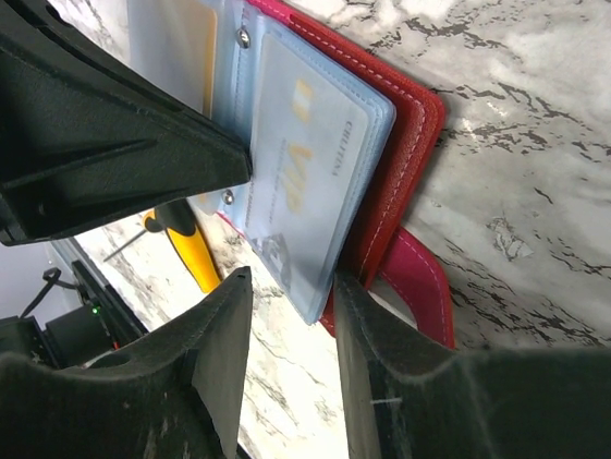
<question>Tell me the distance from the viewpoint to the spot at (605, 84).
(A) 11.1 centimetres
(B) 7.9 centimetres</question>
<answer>(B) 7.9 centimetres</answer>
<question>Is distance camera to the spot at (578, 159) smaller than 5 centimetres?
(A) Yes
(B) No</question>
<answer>(B) No</answer>
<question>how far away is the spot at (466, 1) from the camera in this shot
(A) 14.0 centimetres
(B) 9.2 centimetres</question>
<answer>(B) 9.2 centimetres</answer>
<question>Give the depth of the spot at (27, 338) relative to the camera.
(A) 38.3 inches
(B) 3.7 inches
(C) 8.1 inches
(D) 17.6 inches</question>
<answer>(D) 17.6 inches</answer>
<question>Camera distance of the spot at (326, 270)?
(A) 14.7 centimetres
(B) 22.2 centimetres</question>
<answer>(A) 14.7 centimetres</answer>
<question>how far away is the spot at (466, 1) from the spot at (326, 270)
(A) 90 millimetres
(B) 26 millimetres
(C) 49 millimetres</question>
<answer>(A) 90 millimetres</answer>
